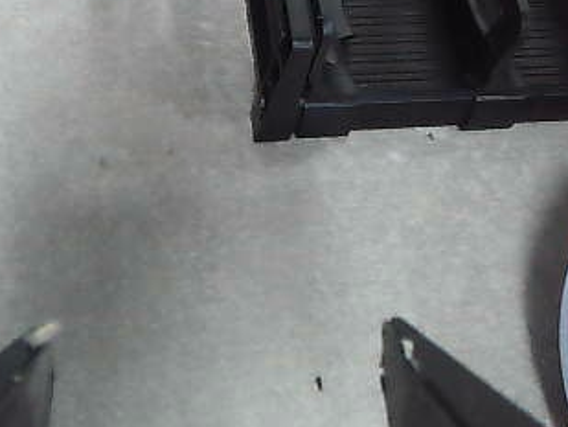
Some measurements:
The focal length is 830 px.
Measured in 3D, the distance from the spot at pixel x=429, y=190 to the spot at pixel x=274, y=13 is 105 millimeters.
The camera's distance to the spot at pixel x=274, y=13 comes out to 326 millimeters.
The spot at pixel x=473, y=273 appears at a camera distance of 361 millimeters.
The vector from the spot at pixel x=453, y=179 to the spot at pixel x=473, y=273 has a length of 42 millimeters.
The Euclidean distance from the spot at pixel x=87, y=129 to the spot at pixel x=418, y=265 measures 151 millimeters.
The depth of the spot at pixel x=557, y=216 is 379 millimeters.
